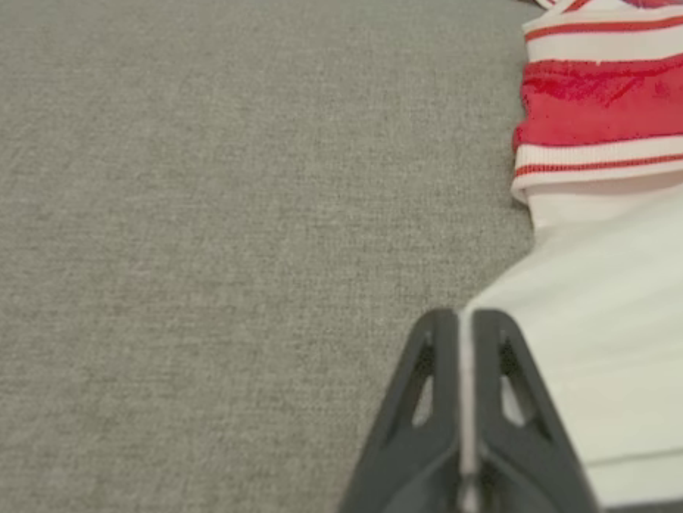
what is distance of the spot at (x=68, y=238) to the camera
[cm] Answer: 18.6 cm
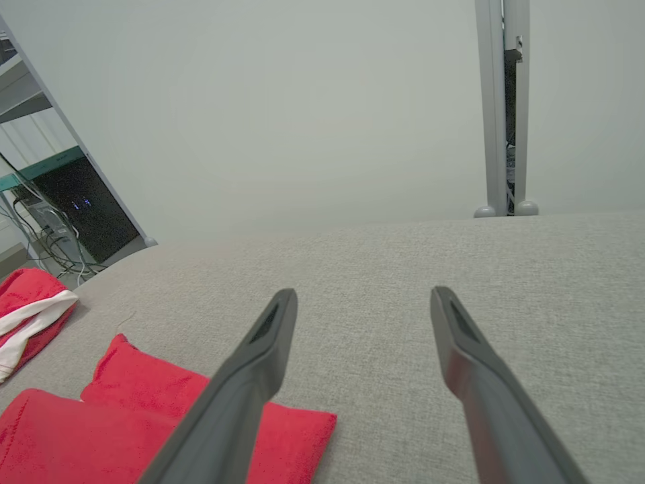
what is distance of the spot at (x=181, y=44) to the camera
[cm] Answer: 67.0 cm
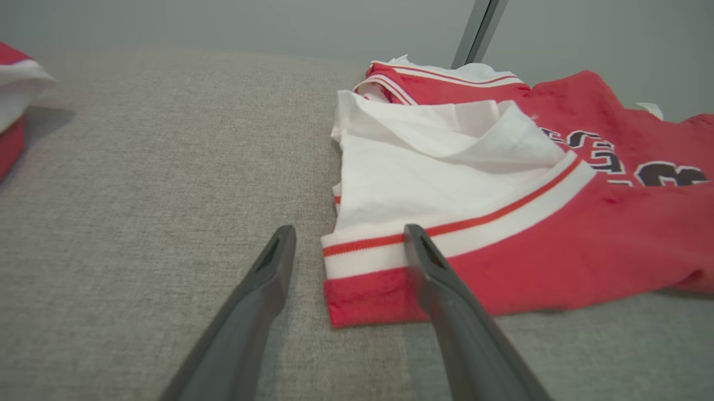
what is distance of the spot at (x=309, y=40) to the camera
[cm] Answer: 52.0 cm
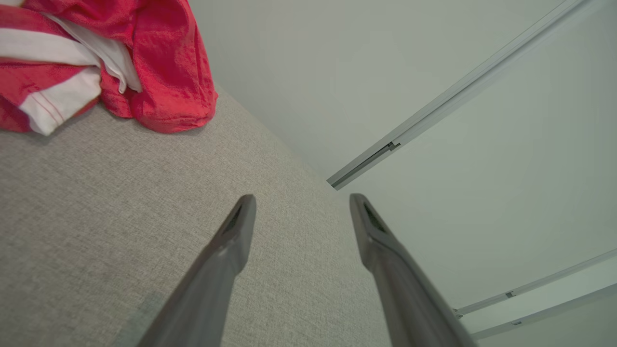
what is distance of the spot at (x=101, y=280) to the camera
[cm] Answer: 12.8 cm
